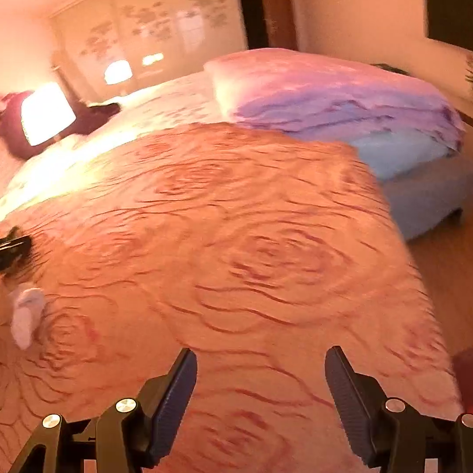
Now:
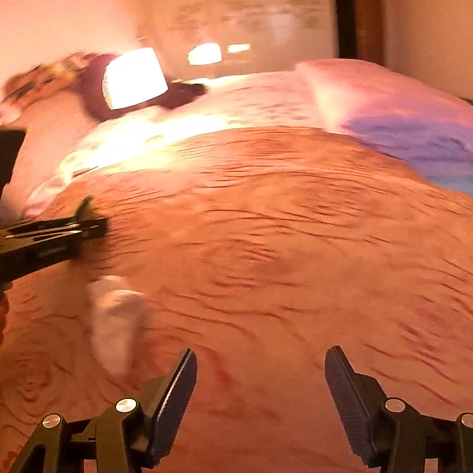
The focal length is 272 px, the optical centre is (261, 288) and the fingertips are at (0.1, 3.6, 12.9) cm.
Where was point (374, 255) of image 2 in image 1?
[214, 215]
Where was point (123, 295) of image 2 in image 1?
[29, 291]
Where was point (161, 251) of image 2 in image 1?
[58, 257]
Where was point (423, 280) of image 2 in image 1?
[259, 224]
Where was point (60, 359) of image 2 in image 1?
out of view
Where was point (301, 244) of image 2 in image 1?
[153, 223]
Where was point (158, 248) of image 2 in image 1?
[56, 255]
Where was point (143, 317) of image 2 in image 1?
[44, 308]
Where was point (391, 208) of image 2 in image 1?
[240, 173]
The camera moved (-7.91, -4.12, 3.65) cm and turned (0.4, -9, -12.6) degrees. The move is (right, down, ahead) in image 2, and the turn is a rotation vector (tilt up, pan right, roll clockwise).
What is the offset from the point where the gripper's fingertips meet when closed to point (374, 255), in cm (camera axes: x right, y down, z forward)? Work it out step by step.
In image 1: (214, 215)
Lens distortion: too large to triangulate
Depth ≈ 19.8 cm
Right of the camera ≈ 8.8 cm
Down from the camera ≈ -2.6 cm
From the fingertips = (right, down, depth) - fingertips = (8.8, -2.6, 19.8) - (0.1, 3.6, 12.9) = (8.7, -6.2, 6.9) cm
Between the fingers? no
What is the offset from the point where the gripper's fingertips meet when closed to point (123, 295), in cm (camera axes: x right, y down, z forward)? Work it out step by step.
In image 1: (29, 291)
Lens distortion: too large to triangulate
Depth ≈ 15.9 cm
Right of the camera ≈ -8.9 cm
Down from the camera ≈ 0.5 cm
From the fingertips = (right, down, depth) - fingertips = (-8.9, 0.5, 15.9) - (0.1, 3.6, 12.9) = (-9.0, -3.1, 3.0) cm
Between the fingers? no
